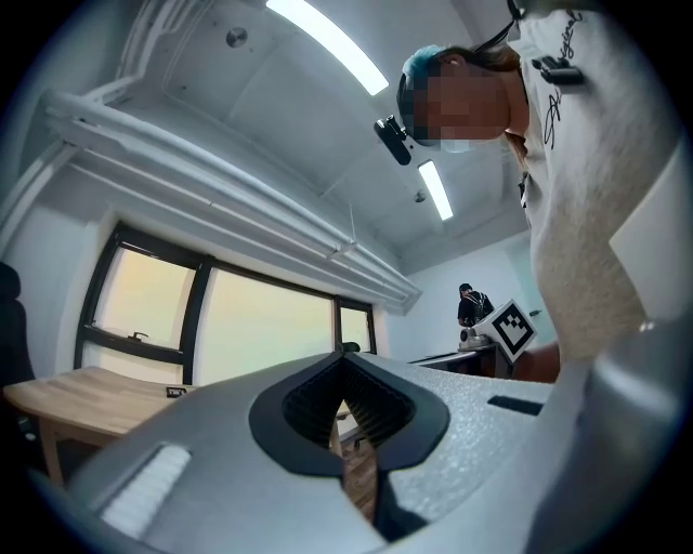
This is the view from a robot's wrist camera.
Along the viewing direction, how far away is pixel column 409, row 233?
3.51 m

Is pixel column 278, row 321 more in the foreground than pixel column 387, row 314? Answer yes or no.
yes

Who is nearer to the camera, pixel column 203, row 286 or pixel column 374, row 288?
pixel column 203, row 286

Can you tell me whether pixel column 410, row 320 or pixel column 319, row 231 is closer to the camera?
pixel column 319, row 231

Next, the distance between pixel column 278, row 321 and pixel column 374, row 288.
1.65 m

